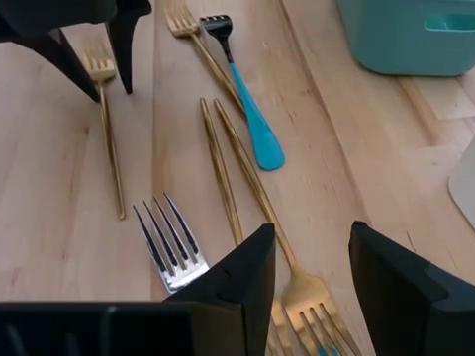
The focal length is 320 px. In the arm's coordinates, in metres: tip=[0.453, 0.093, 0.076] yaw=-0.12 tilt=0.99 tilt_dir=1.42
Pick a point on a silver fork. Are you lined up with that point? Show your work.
Silver fork: at (183, 266)
Going straight down, the gripper lands at: (297, 303)
Error right in the picture ≈ -0.067 m
Error up in the picture ≈ 0.019 m
Picture right, in the arm's axes = (cos(yaw), sin(yaw)) = (cos(-0.12), sin(-0.12)) = (0.993, -0.120)
Picture up, in the arm's axes = (-sin(yaw), cos(yaw)) = (0.120, 0.993)
Move = error right × picture right + error up × picture up = -0.067 × (0.993, -0.120) + 0.019 × (0.120, 0.993) = (-0.064, 0.027) m
Goal = tip + move = (0.453, 0.093) + (-0.064, 0.027) = (0.389, 0.120) m
Distance to move = √((-0.064)² + 0.027²) = 0.069 m
Lined up (within 0.02 m)? 0.069 ≥ 0.02, so no
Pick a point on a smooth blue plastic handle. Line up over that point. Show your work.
Smooth blue plastic handle: at (266, 147)
Going straight down, the gripper lands at: (297, 303)
Error right in the picture ≈ -0.022 m
Error up in the picture ≈ 0.108 m
Picture right, in the arm's axes = (cos(yaw), sin(yaw)) = (cos(-0.12), sin(-0.12)) = (0.993, -0.120)
Picture up, in the arm's axes = (-sin(yaw), cos(yaw)) = (0.120, 0.993)
Move = error right × picture right + error up × picture up = -0.022 × (0.993, -0.120) + 0.108 × (0.120, 0.993) = (-0.009, 0.110) m
Goal = tip + move = (0.453, 0.093) + (-0.009, 0.110) = (0.444, 0.203) m
Distance to move = √((-0.009)² + 0.110²) = 0.110 m
Lined up to begin with (within 0.02 m)? 0.110 ≥ 0.02, so no
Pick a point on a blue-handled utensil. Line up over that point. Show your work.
Blue-handled utensil: at (216, 24)
Going straight down, the gripper lands at: (297, 303)
Error right in the picture ≈ -0.074 m
Error up in the picture ≈ 0.241 m
Picture right, in the arm's axes = (cos(yaw), sin(yaw)) = (cos(-0.12), sin(-0.12)) = (0.993, -0.120)
Picture up, in the arm's axes = (-sin(yaw), cos(yaw)) = (0.120, 0.993)
Move = error right × picture right + error up × picture up = -0.074 × (0.993, -0.120) + 0.241 × (0.120, 0.993) = (-0.045, 0.248) m
Goal = tip + move = (0.453, 0.093) + (-0.045, 0.248) = (0.408, 0.341) m
Distance to move = √((-0.045)² + 0.248²) = 0.252 m
Lined up to begin with (within 0.02 m)? 0.252 ≥ 0.02, so no
